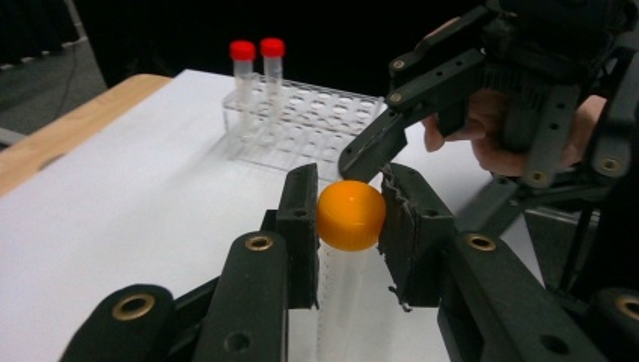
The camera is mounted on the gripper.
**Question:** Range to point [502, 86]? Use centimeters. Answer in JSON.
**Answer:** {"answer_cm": 16}

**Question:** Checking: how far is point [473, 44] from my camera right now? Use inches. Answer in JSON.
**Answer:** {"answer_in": 7}

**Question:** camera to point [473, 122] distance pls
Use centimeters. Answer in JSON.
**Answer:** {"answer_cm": 20}

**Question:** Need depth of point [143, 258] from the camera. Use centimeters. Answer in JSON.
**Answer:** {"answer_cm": 27}

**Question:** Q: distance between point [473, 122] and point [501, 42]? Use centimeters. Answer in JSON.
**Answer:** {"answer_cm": 6}

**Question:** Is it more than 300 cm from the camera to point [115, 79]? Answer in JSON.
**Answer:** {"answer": false}

